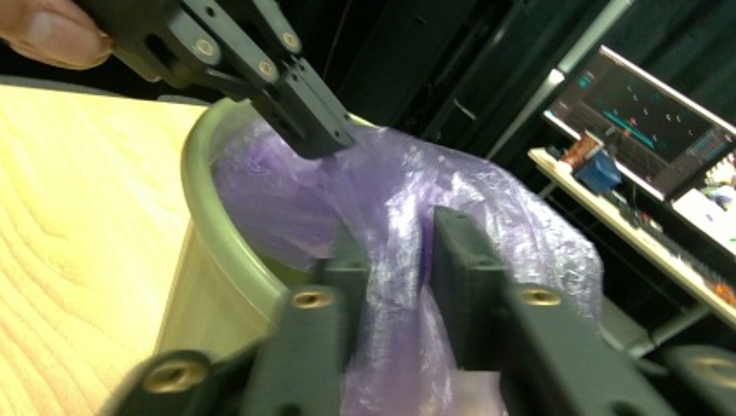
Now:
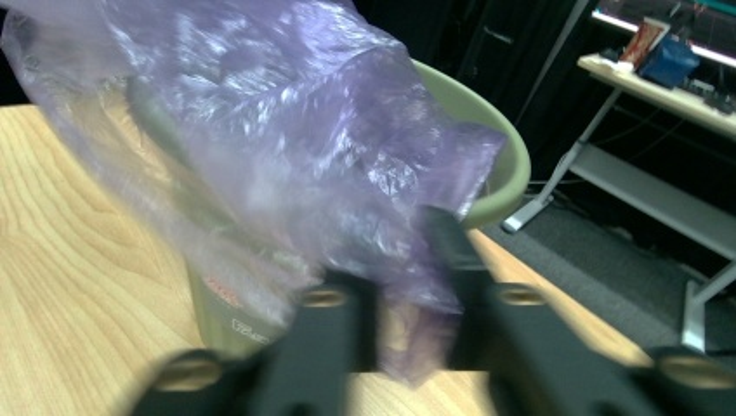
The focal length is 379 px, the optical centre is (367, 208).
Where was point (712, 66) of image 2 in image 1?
[628, 183]
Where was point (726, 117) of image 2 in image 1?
[634, 230]
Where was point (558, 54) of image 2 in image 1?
[510, 137]
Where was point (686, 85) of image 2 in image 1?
[608, 194]
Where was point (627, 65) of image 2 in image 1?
[567, 166]
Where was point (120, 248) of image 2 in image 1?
[69, 287]
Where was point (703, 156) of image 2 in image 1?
[610, 256]
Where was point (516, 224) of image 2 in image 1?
hidden
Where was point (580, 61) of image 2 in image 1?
[530, 152]
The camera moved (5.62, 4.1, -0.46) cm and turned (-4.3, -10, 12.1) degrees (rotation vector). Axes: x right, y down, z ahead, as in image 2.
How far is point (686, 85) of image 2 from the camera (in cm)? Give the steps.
Match in image 1: (608, 194)
Lens distortion: small
With the camera's turn undone = (608, 194) rotated by (4.3, 10, -12.1) degrees = (704, 96)
Shift in x = 704 - 686 = 18 px
Pixels from centre = 704 - 367 = 337 px
Depth = (focal length × move right - pixels from centre × move ahead) / shift = (379 × 5.62 - 337 × (-0.46)) / 18 = (2129.98 - (-155.02)) / 18 = 2285 / 18 = 126.9 cm
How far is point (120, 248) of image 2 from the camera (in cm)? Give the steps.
Match in image 1: (69, 287)
Lens distortion: small
With the camera's turn undone = (69, 287) rotated by (4.3, 10, -12.1) degrees = (184, 298)
Shift in x = 184 - 120 = 64 px
Pixels from centre = 184 - 367 = -183 px
Depth = (focal length × move right - pixels from centre × move ahead) / shift = (379 × 5.62 - (-183) × (-0.46)) / 64 = (2129.98 - 84.18) / 64 = 2045.8 / 64 = 32.0 cm
